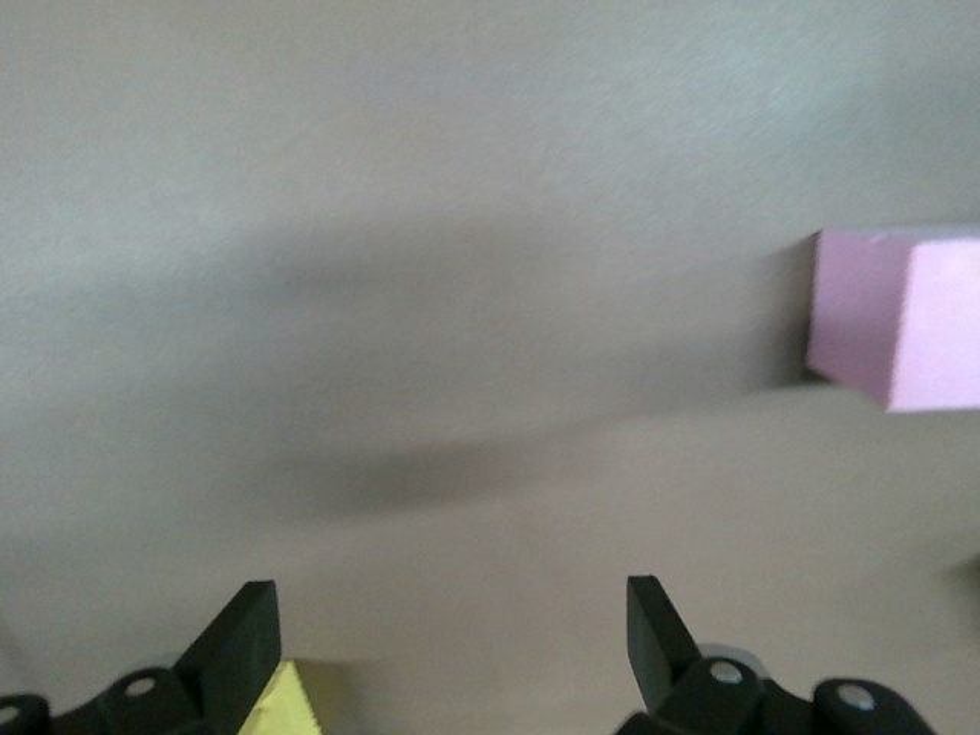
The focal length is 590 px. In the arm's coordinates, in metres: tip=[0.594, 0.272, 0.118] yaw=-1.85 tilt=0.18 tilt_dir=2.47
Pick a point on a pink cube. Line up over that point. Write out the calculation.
Pink cube: at (896, 291)
Spot straight below the gripper: (486, 424)
Error right in the picture ~ 0.148 m
Error up in the picture ~ 0.072 m
Picture right, in the arm's axes = (cos(yaw), sin(yaw)) = (cos(-1.85), sin(-1.85)) = (-0.276, -0.961)
Picture up, in the arm's axes = (-sin(yaw), cos(yaw)) = (0.961, -0.276)
Move = error right * picture right + error up * picture up = 0.148 * (-0.276, -0.961) + 0.072 * (0.961, -0.276) = (0.028, -0.162) m
Target = tip + move = (0.594, 0.272) + (0.028, -0.162) = (0.622, 0.110) m
Distance to move = sqrt(0.028**2 + (-0.162)**2) = 0.164 m
Lined up already (within 0.02 m)? 0.164 >= 0.02, so no
